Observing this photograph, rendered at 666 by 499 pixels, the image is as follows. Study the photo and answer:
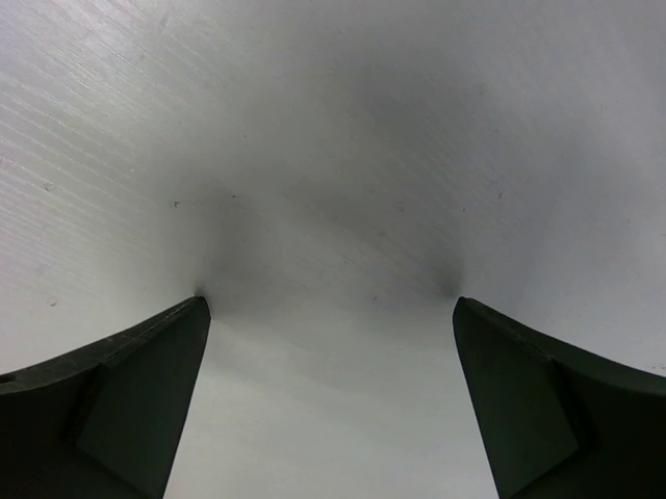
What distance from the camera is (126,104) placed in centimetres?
10.3

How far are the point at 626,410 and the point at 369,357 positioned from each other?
120 millimetres

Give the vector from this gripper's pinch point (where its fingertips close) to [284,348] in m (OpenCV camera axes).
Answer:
(-0.018, 0.021, 0.020)

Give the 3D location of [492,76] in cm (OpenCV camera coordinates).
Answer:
(4.1, -4.3, 10.1)

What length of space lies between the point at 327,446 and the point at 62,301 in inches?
6.09

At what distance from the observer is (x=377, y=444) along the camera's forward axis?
0.23m

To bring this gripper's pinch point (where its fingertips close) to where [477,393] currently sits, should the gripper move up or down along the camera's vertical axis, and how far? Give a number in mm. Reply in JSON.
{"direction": "down", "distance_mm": 24}

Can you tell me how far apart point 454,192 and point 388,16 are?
0.175 feet

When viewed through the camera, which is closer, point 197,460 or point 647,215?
point 647,215

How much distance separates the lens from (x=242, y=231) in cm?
13.0

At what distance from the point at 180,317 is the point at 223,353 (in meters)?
0.05

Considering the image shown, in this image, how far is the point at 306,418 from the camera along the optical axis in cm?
20.6

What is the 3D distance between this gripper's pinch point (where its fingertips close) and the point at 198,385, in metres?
0.08

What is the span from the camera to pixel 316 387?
18.8cm

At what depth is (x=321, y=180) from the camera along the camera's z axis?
0.12 meters

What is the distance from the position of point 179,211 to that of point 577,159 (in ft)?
0.39

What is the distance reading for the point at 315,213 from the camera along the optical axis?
0.13 meters

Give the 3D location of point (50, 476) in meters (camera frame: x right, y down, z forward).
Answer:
(-0.047, 0.039, 0.069)

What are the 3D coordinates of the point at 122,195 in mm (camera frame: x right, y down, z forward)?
(-61, -15, 120)

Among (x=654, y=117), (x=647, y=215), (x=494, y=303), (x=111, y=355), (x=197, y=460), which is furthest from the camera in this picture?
(x=197, y=460)

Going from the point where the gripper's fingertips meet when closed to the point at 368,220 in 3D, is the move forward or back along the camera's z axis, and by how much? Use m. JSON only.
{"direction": "back", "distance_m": 0.020}

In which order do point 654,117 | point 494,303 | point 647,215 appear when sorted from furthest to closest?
point 494,303 → point 647,215 → point 654,117

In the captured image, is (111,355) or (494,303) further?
(494,303)

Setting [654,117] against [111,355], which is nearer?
[111,355]

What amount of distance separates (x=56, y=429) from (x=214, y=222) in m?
0.07

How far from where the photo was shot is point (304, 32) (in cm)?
9.4

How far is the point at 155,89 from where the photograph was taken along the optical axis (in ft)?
0.33
